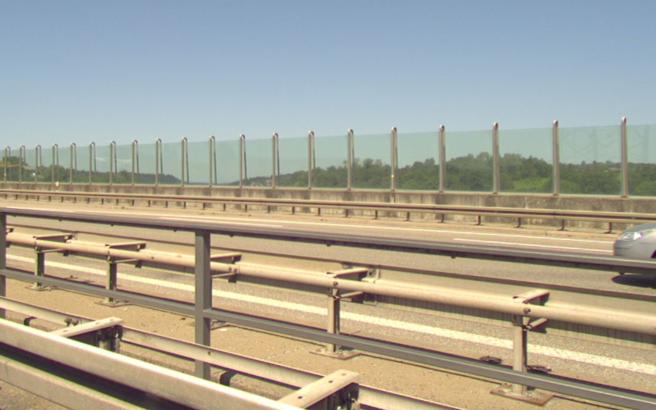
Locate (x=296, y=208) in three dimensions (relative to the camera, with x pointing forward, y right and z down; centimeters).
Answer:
(2707, -136, 13)

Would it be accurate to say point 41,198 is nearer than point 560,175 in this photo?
No

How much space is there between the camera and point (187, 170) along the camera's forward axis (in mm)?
32533

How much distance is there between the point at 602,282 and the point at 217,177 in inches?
910

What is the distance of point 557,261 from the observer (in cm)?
1346

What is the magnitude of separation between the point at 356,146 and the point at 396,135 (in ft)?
6.25

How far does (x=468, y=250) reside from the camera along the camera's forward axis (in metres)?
15.4

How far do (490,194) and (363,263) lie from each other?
13403 millimetres

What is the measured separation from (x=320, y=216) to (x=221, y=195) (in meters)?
5.91

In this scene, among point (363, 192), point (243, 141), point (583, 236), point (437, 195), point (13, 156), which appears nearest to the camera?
point (583, 236)

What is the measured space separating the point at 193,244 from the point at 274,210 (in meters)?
14.2

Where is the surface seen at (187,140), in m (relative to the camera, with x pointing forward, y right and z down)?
(32.35, -7.30, -3.24)

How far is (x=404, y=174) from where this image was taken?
25736 mm

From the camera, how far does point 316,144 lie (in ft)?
92.4

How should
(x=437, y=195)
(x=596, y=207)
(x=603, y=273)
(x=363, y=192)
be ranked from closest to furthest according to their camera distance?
(x=603, y=273), (x=596, y=207), (x=437, y=195), (x=363, y=192)

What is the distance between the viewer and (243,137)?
3017cm

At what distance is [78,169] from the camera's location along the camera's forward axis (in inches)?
1496

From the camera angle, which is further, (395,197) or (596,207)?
(395,197)

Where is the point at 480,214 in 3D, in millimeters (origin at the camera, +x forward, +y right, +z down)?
(23032, 5109, 285)

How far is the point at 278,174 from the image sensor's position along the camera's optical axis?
95.7 ft

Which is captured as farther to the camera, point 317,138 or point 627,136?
point 317,138

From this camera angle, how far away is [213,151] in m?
31.3

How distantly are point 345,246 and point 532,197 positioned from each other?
1033 centimetres
